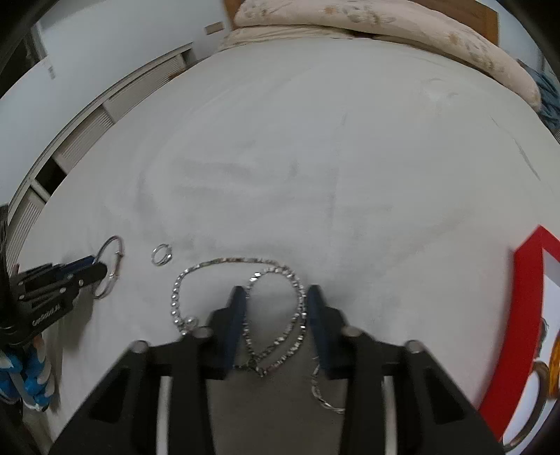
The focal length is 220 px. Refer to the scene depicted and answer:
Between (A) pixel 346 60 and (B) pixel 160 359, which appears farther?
(A) pixel 346 60

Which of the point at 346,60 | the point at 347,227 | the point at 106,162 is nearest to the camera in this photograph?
the point at 347,227

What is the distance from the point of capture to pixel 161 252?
0.150 metres

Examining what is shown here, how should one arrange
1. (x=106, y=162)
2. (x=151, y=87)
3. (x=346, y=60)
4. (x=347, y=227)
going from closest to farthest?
(x=347, y=227), (x=106, y=162), (x=346, y=60), (x=151, y=87)

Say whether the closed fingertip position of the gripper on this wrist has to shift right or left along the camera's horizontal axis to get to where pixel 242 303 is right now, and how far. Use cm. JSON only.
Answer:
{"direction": "left", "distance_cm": 1.9}

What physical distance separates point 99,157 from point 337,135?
0.501 metres

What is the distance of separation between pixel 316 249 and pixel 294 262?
1.6cm

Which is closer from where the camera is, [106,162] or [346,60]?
[106,162]

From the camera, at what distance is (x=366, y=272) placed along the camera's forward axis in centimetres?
11.5

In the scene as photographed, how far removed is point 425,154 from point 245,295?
19.6cm

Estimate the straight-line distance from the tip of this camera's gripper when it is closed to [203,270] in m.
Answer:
0.052

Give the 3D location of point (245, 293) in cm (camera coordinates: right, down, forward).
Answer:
(-1.7, 3.2, 11.6)

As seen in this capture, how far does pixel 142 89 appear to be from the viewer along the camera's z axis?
0.998 m

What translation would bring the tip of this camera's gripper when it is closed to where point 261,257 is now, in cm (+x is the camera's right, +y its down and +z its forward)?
(-1.1, -2.3, 0.3)

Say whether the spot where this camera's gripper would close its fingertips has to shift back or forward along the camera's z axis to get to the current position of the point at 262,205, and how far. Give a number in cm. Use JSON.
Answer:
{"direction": "forward", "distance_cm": 2.5}

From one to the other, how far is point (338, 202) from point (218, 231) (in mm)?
87

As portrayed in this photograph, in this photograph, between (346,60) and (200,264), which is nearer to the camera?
(200,264)

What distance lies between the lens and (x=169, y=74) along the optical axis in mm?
1141

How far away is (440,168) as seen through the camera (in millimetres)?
144

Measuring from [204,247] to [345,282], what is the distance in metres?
0.096

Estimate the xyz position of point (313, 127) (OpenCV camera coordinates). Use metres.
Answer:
(0.038, -0.112, 0.200)

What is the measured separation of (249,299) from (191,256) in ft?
0.181

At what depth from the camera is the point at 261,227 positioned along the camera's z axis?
145mm

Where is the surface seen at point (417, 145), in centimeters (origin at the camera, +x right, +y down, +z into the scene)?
(13.7, -8.8, 16.3)

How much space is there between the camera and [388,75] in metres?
0.281

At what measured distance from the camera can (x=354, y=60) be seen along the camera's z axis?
1.161ft

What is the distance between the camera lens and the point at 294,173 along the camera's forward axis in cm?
16.7
